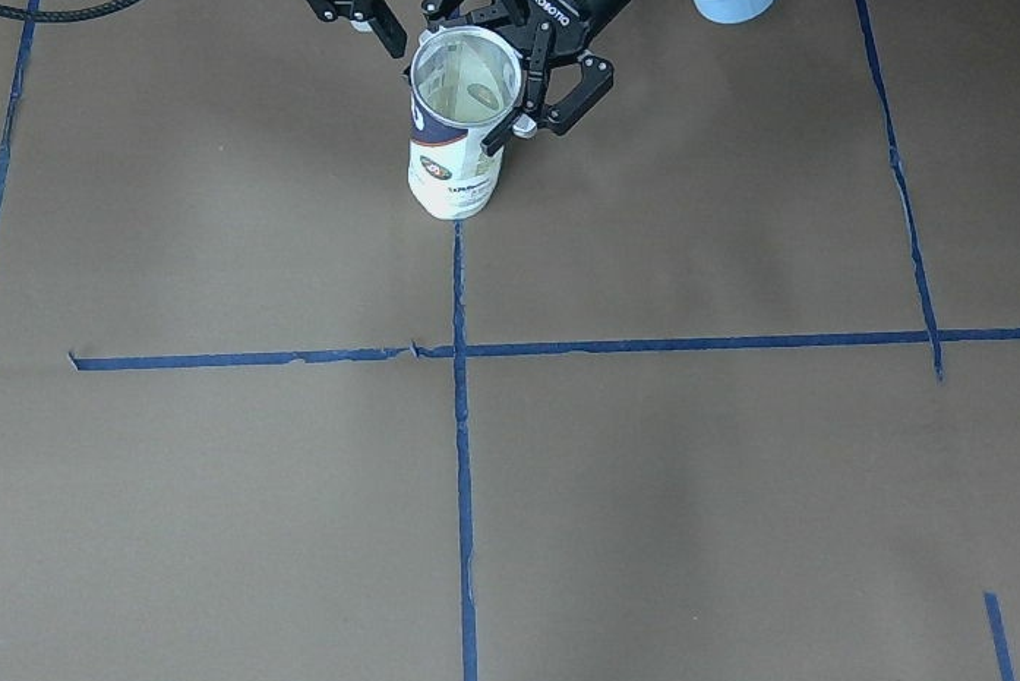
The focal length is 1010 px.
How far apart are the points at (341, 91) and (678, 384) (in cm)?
40.1
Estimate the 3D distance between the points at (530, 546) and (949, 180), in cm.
50.1
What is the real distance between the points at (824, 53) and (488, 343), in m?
0.433
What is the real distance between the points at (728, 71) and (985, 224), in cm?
27.0
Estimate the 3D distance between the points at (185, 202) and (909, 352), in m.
0.633
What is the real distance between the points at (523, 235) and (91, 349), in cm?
36.7
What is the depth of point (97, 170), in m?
0.884
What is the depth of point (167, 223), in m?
0.873
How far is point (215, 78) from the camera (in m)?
0.930
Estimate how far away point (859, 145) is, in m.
0.931
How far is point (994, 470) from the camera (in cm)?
81.5
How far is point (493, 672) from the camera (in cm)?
73.2
